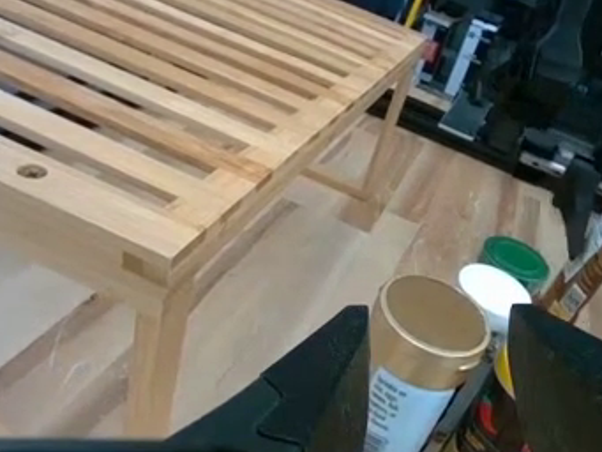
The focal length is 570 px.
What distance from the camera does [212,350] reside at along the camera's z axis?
0.397m

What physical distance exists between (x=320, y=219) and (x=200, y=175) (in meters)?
0.348

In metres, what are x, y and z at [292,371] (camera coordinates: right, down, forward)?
(-0.001, 0.019, 0.074)

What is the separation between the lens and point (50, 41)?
278 mm

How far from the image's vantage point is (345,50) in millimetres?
399

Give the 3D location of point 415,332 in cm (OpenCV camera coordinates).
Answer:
(5.8, 5.4, 28.1)

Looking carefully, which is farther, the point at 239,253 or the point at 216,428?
the point at 239,253

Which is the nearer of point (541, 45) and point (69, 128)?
point (69, 128)

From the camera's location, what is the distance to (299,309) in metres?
0.453

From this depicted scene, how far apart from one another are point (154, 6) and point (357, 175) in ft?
1.100

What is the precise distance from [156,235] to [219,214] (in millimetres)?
26

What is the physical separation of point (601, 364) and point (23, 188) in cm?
17.5

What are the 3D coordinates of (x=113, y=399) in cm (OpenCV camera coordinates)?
(-10.8, 10.2, 34.8)

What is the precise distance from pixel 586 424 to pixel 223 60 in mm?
289

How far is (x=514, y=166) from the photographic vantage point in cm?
75.1

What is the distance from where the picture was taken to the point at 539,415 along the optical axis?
82 millimetres

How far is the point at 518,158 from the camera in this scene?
2.445 ft

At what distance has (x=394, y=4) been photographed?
2.540m

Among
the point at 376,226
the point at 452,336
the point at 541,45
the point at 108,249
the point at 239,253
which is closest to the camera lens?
the point at 108,249

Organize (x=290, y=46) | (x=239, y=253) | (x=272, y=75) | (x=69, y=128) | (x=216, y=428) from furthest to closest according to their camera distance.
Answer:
(x=239, y=253) → (x=290, y=46) → (x=272, y=75) → (x=69, y=128) → (x=216, y=428)

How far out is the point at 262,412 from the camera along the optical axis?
2.51 inches

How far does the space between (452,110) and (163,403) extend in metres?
0.722

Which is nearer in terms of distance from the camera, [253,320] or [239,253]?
[253,320]
